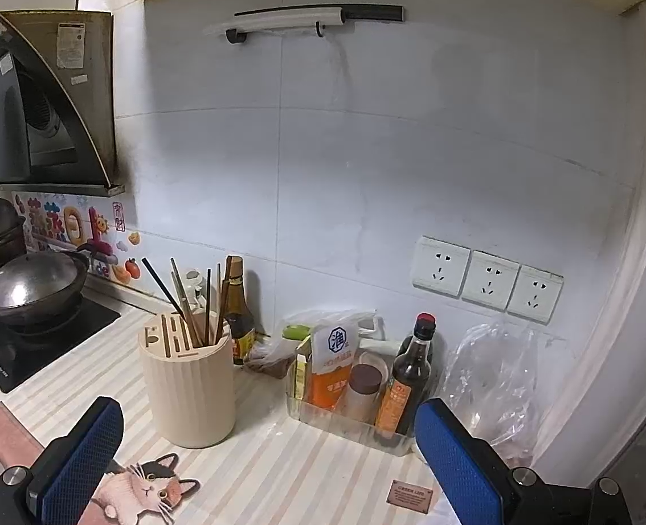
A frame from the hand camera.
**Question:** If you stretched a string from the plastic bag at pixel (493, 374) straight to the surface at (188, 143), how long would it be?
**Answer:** 703 millimetres

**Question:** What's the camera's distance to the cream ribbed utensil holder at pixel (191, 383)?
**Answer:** 452 millimetres

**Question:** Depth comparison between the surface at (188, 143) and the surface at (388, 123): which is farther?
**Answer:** the surface at (188, 143)

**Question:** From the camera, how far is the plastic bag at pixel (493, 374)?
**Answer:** 493 millimetres

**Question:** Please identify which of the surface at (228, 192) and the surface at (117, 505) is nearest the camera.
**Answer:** the surface at (117, 505)

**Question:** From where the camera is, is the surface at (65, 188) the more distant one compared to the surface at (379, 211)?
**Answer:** yes

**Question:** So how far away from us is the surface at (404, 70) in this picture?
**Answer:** 479 millimetres

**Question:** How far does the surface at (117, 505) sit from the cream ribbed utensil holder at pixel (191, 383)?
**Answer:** 243 millimetres

